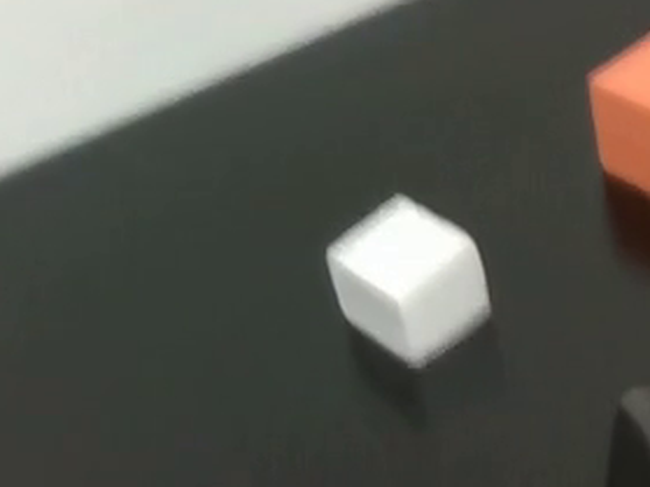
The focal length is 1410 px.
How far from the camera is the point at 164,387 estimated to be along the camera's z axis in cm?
47.7

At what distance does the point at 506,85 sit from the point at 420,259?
0.488 feet

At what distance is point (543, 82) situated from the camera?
576 mm

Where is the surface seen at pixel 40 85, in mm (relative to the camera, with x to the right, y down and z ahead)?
(-122, -68, 600)

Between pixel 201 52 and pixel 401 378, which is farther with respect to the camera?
pixel 201 52

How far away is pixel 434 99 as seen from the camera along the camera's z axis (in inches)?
22.99

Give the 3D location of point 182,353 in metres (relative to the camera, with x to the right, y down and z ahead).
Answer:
(-0.049, 0.038, 0.489)

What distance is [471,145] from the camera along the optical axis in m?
0.553

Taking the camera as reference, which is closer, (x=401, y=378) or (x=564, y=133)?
(x=401, y=378)

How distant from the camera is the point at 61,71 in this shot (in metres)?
0.601

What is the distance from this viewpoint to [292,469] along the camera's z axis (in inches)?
17.16

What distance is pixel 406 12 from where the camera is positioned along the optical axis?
25.52 inches

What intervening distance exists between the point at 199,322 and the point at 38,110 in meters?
0.157

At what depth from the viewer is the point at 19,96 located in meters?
0.598

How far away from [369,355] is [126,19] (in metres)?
0.213

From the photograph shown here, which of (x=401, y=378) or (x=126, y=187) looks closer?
(x=401, y=378)

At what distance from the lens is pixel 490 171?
536 mm

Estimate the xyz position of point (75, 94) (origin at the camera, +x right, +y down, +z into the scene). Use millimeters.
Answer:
(-109, -65, 610)

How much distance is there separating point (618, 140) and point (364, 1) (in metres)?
0.189

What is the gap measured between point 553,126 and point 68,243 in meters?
0.194

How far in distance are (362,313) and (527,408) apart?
0.210 feet
